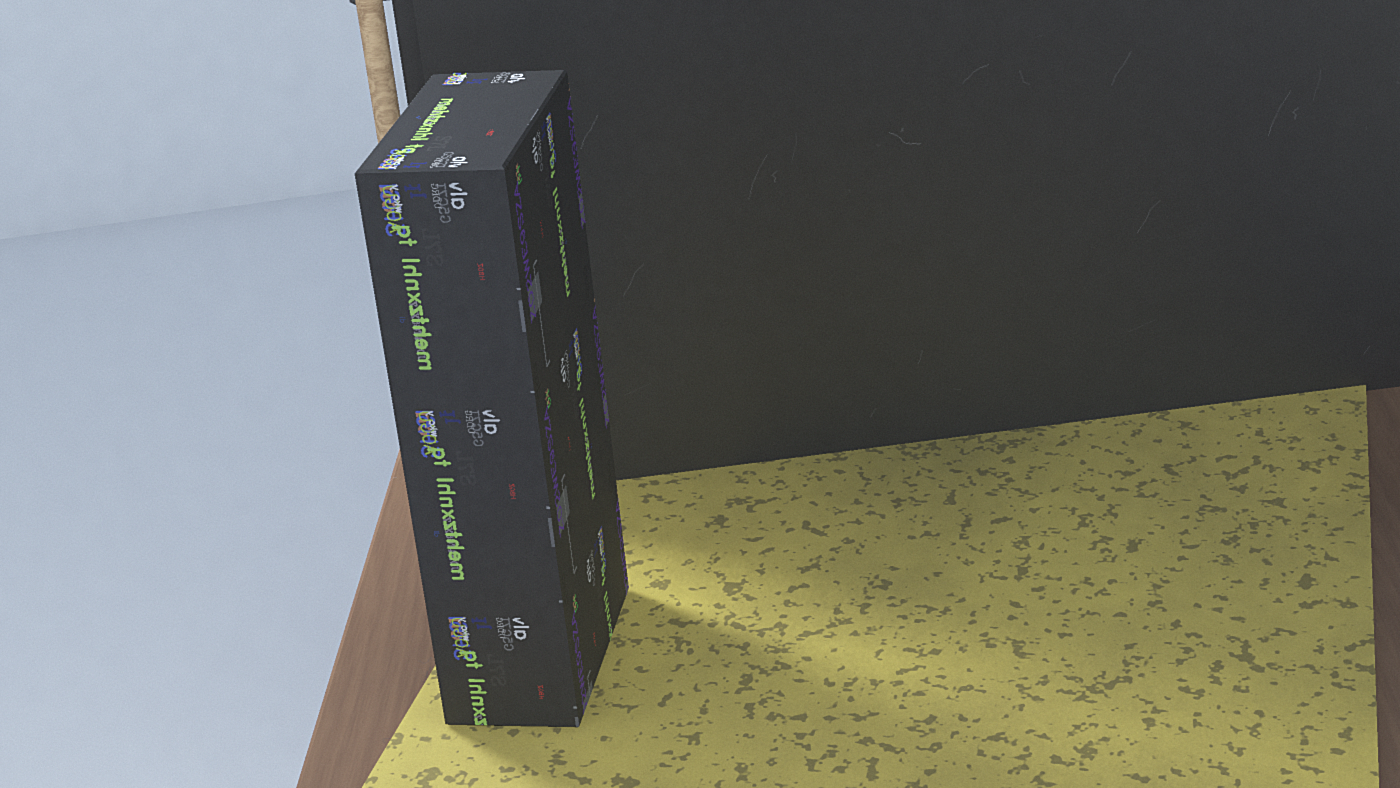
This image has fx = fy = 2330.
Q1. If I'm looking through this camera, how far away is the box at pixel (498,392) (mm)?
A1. 652 millimeters.

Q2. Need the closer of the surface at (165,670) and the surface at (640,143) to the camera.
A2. The surface at (640,143).

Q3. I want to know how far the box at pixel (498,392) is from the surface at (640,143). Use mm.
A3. 162 millimeters.

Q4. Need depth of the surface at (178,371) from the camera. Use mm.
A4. 3248 millimeters.

